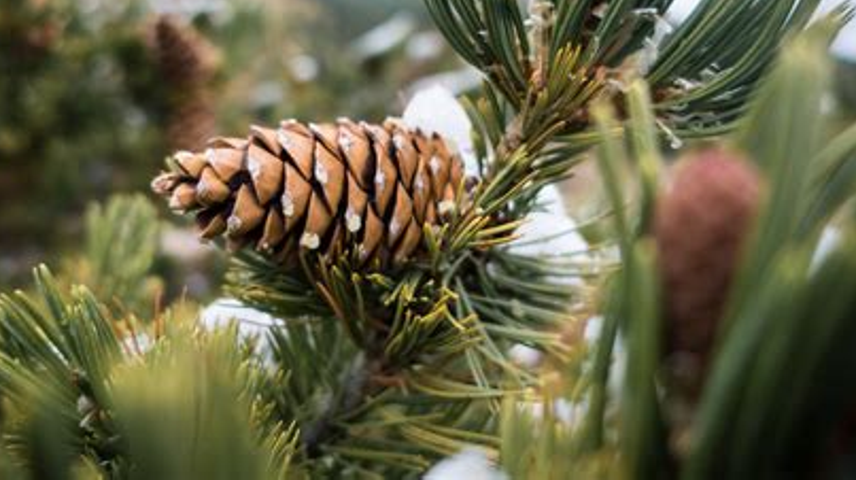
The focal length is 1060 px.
Q: What's the distance from my viewpoint to the brown bud @ 702,249?
A: 213 mm
Q: Give me the range from the camera to the surface at 345,192.
A: 355 mm
Q: Less than 640 mm between the lens and the pine cone @ 319,190?
A: yes
Q: Let me know how far beyond the surface at 742,349 the surface at 366,192 sits along the viewing direction.
A: 157 mm
Q: Checking: how far is the surface at 691,190 from my camera right now?
A: 211 mm
Q: Any idea how far the brown bud @ 702,249 is from the surface at 366,192?
A: 160 mm
